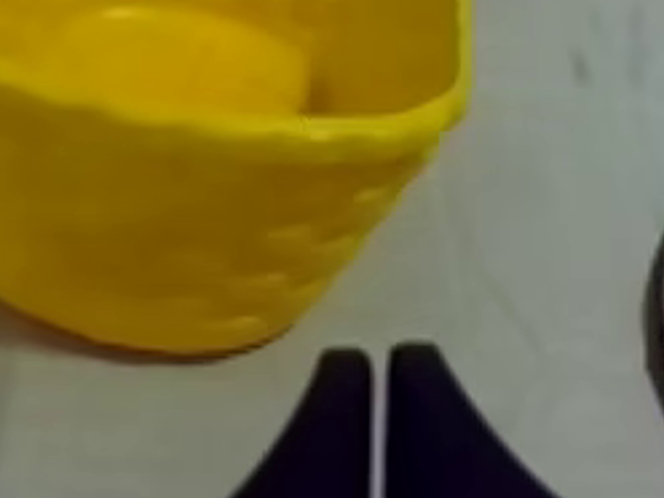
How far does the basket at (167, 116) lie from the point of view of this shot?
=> Roughly 0.262 metres.
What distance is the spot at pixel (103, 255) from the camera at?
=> It's roughly 0.305 metres from the lens.
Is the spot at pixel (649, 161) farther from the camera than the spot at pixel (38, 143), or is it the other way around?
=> The spot at pixel (649, 161), I'd say.
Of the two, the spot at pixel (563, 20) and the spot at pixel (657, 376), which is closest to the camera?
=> Looks like the spot at pixel (657, 376).
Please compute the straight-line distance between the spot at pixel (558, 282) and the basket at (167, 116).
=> Close to 0.209 metres.
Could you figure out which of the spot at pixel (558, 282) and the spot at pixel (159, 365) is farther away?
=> The spot at pixel (558, 282) is farther.
